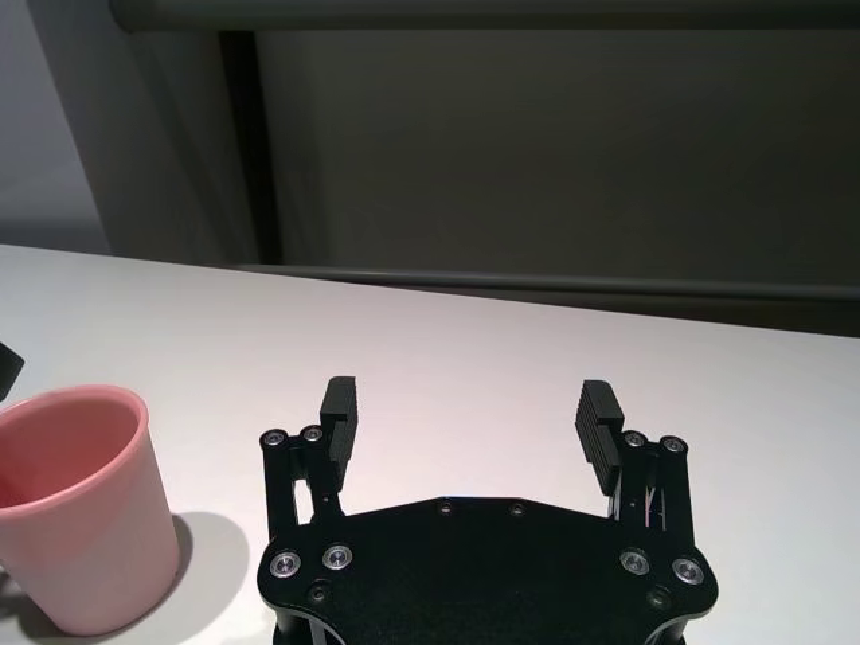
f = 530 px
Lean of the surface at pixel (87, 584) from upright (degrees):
6
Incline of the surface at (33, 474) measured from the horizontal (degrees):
86
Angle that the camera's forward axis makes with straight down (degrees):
59
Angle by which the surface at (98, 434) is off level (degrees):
85
